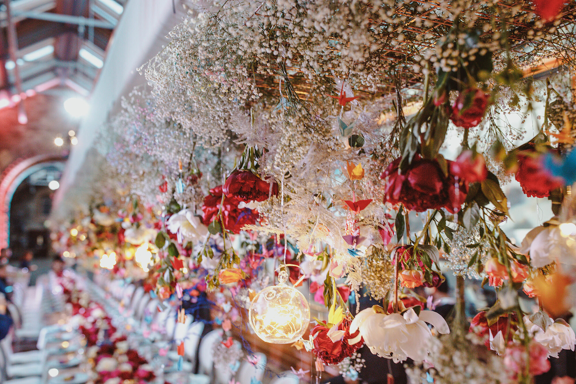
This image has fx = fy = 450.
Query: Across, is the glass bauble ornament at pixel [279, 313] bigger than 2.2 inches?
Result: Yep
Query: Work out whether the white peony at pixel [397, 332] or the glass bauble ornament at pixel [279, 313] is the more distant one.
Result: The glass bauble ornament
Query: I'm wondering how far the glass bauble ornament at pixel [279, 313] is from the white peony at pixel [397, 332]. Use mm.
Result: 182 millimeters
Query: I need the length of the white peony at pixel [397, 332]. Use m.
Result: 0.124 meters
